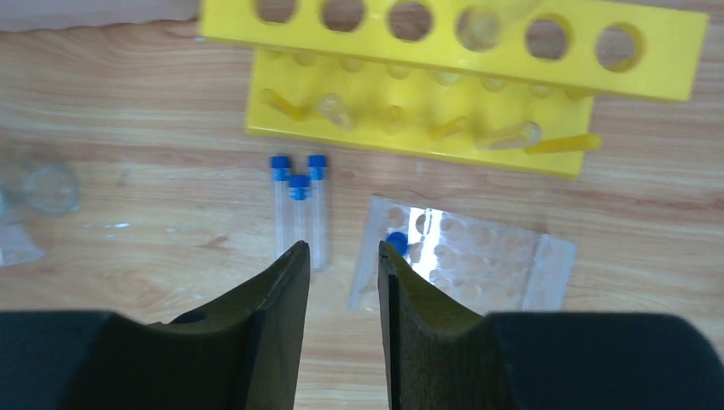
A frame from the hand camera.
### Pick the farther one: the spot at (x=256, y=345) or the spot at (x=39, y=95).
The spot at (x=39, y=95)

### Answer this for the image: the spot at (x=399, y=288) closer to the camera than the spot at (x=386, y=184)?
Yes

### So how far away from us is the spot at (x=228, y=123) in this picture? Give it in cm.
Roughly 26.6 cm

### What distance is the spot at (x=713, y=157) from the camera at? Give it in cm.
Roughly 25.3 cm

